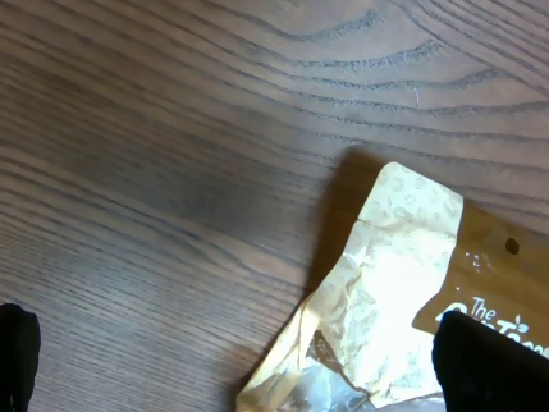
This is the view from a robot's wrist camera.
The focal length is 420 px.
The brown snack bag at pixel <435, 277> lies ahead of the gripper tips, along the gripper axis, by seven centimetres.
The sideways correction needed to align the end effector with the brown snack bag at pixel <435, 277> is nine centimetres to the right.
